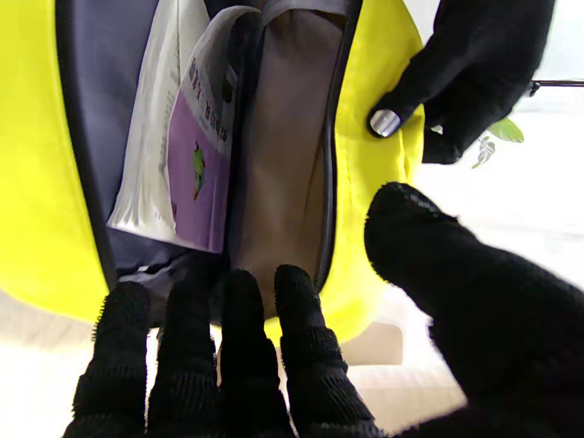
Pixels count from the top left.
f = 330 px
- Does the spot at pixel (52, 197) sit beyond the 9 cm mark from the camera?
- yes
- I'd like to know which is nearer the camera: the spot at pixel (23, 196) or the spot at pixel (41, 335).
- The spot at pixel (23, 196) is closest.
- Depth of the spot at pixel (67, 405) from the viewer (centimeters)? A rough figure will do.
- 23 cm or so.
